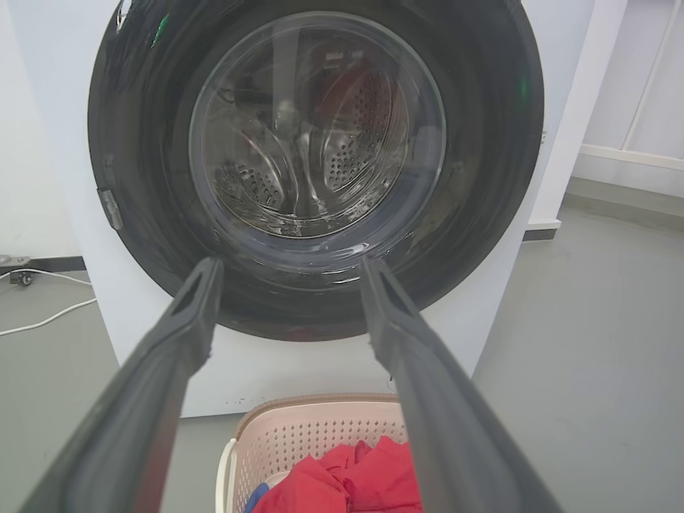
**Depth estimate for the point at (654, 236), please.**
139.2 centimetres

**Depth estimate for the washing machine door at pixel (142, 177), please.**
35.6 centimetres

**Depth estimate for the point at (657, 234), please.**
141.3 centimetres

